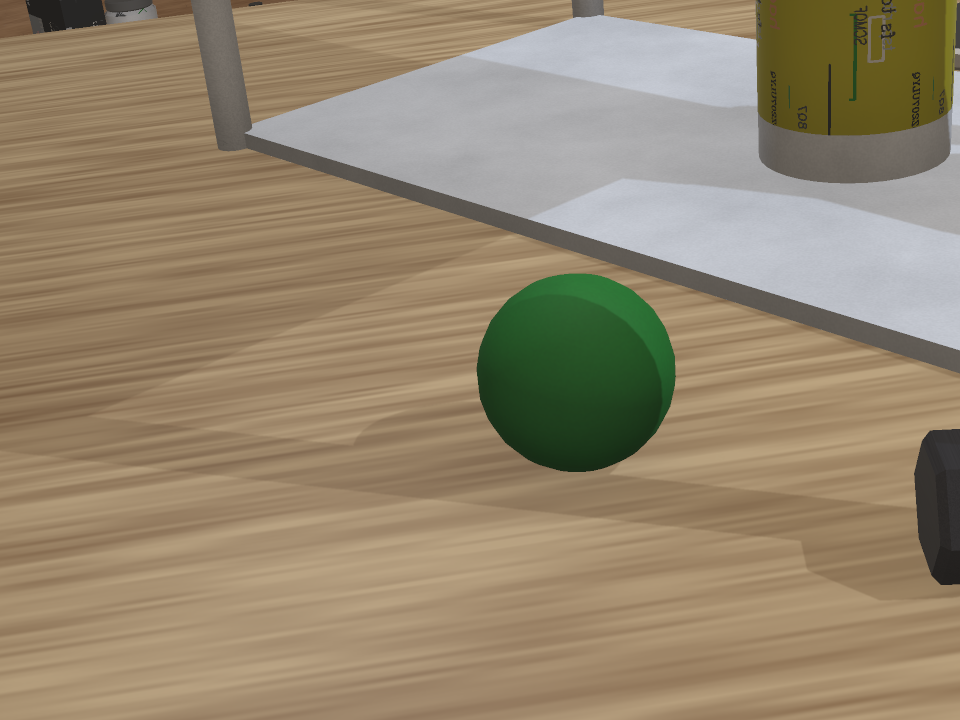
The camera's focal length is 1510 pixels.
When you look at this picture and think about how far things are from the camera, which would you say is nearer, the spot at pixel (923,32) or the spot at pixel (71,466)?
It's the spot at pixel (71,466).

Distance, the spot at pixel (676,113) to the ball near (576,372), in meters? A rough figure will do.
About 0.25 metres.

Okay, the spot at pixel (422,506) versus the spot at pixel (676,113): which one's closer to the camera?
Pretty sure it's the spot at pixel (422,506).

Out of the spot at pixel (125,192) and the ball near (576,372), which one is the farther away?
The farther one is the spot at pixel (125,192).

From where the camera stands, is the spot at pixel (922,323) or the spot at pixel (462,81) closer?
The spot at pixel (922,323) is in front.

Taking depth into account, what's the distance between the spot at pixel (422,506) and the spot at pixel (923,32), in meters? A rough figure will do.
About 0.22 metres.

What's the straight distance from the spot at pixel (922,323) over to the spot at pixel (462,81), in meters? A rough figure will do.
Estimated: 0.28 metres.

